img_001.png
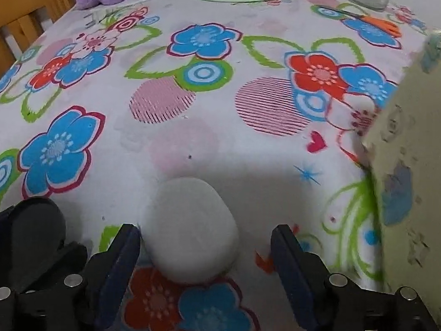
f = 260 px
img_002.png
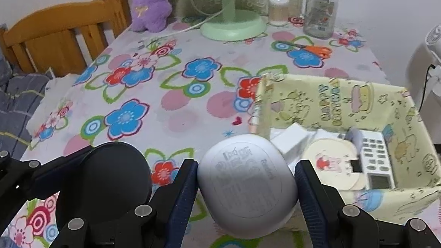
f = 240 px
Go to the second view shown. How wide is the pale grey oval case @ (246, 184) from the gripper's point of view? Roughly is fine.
43 millimeters
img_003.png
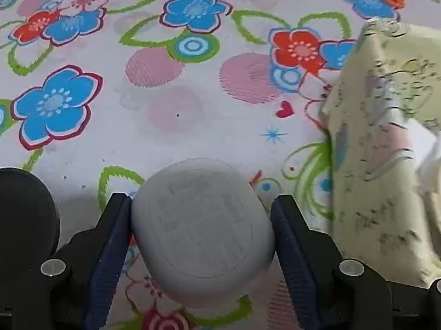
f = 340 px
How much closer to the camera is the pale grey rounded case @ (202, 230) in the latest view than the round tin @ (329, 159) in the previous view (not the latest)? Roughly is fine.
144 millimeters
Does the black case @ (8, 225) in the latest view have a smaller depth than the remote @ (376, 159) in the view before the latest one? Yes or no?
yes
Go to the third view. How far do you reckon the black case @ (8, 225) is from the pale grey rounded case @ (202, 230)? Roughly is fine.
83 millimeters
